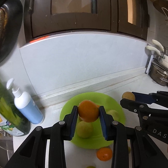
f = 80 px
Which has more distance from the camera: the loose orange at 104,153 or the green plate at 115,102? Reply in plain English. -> Comparing the green plate at 115,102 with the loose orange at 104,153, the object at greater depth is the green plate.
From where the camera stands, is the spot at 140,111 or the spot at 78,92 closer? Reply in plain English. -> Measured from the camera, the closer of the spot at 140,111 and the spot at 78,92 is the spot at 140,111.
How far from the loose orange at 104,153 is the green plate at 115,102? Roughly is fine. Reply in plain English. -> The estimated distance from the loose orange at 104,153 to the green plate at 115,102 is 19 centimetres.
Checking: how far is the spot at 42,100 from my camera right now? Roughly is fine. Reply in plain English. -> The depth of the spot at 42,100 is 28 centimetres.
